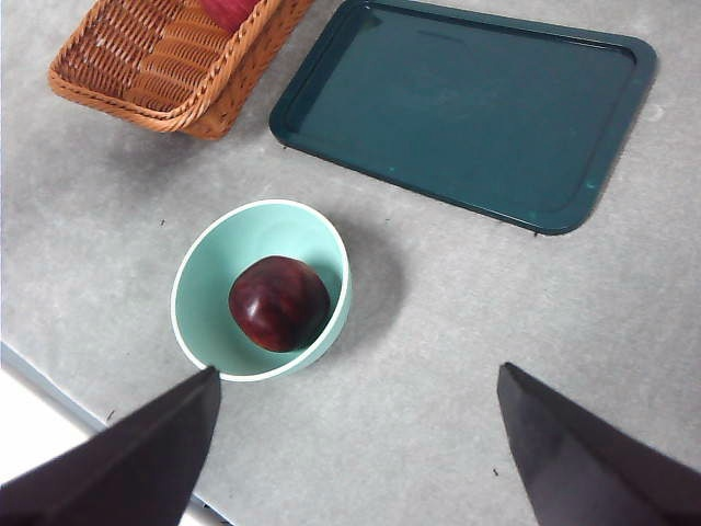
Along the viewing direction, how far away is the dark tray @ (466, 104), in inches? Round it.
15 in

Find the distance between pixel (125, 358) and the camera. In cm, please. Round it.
38 cm

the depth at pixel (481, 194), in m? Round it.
0.34 m

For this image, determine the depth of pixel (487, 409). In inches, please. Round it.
12 in

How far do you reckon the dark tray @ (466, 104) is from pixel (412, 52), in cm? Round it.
7 cm

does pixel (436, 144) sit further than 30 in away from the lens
no

